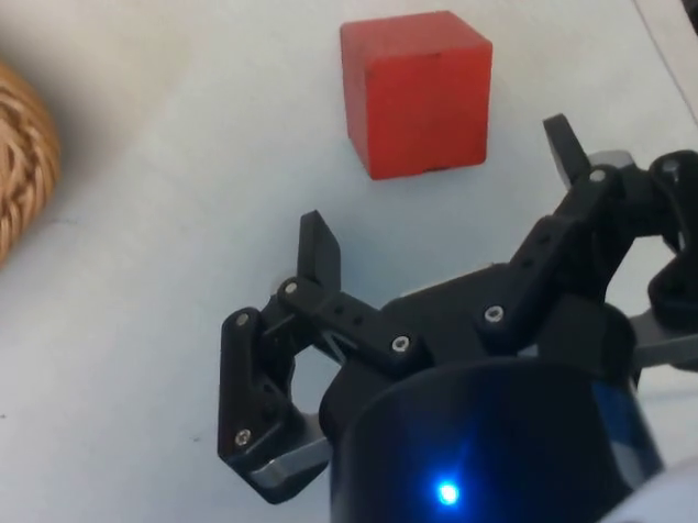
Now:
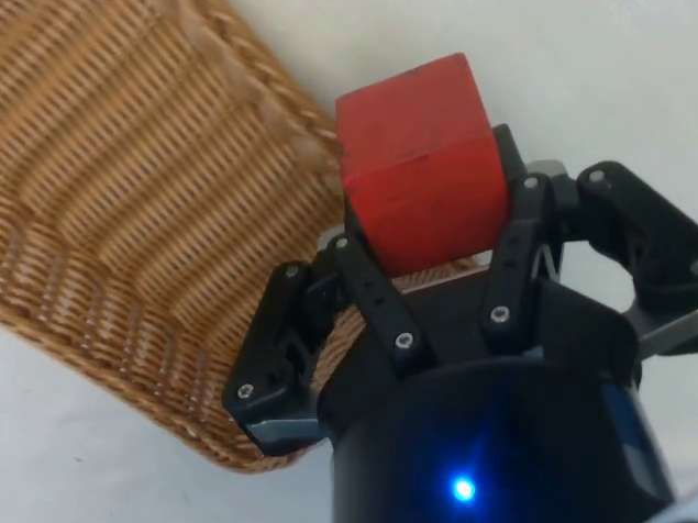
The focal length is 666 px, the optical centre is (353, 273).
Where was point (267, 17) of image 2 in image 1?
out of view
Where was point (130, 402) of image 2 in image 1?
out of view
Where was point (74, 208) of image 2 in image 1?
out of view
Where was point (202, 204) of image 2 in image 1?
out of view
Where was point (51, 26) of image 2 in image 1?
out of view
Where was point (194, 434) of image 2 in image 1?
out of view
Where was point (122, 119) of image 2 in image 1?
out of view
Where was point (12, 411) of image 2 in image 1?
out of view
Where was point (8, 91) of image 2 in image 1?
out of view
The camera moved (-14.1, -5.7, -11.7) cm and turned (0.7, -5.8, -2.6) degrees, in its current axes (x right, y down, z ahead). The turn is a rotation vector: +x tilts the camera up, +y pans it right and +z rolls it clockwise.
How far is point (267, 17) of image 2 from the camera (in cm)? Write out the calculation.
Same point in image 1: out of view, so can't triangulate
Estimated depth: about 32.0 cm
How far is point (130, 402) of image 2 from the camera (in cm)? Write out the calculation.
Same point in image 1: out of view, so can't triangulate
Estimated depth: about 36.5 cm
